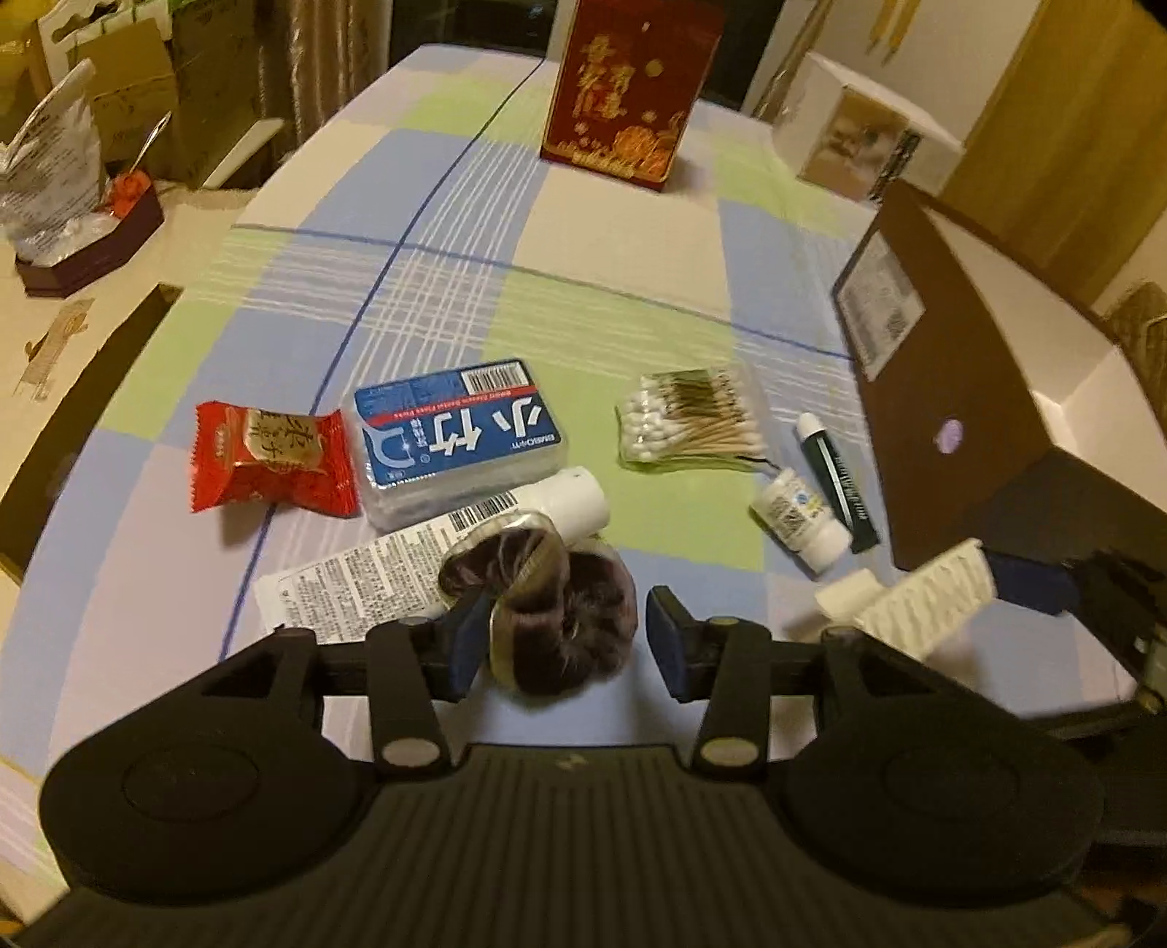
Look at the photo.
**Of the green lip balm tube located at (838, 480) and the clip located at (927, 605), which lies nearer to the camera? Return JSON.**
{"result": "clip"}

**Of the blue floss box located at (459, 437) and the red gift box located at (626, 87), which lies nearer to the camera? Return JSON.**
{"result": "blue floss box"}

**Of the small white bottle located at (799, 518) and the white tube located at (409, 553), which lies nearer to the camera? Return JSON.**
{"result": "white tube"}

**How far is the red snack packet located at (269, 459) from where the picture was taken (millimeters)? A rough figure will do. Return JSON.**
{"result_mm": 182}

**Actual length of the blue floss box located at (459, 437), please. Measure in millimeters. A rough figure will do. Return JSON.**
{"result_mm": 82}

